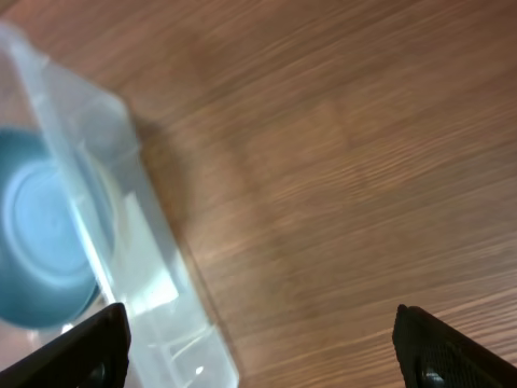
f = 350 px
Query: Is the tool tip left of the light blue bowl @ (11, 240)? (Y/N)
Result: N
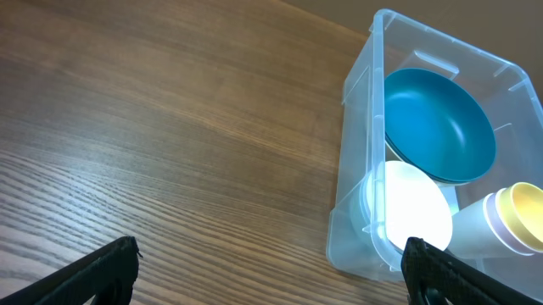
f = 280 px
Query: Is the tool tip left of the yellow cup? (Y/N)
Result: Y
